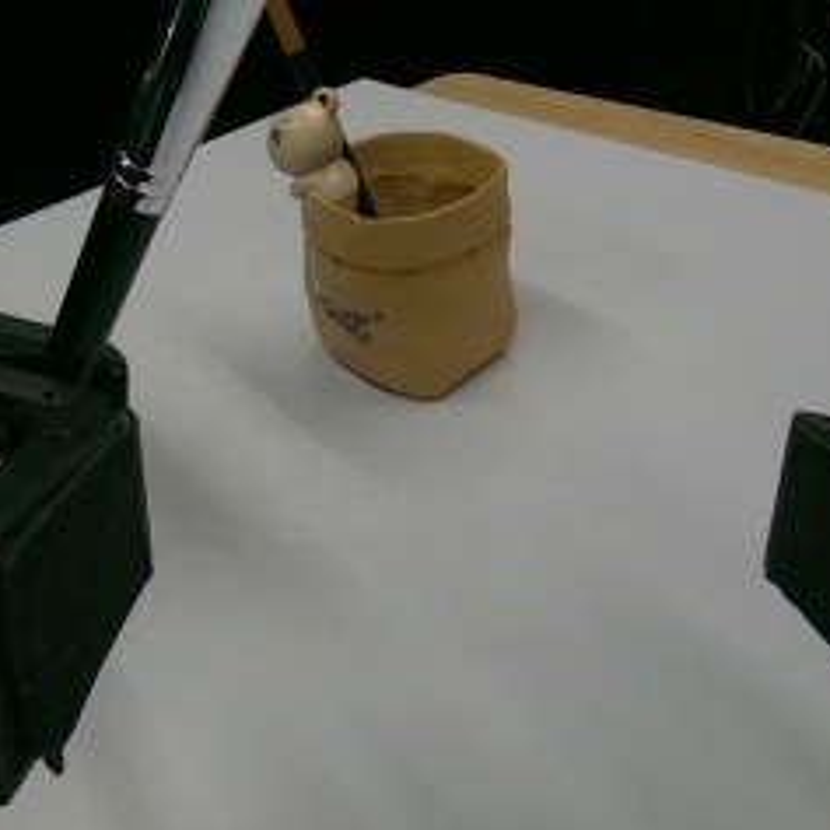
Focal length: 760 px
the pot aperture needed ... 76 mm.
the brush vs the pot farther ... The pot.
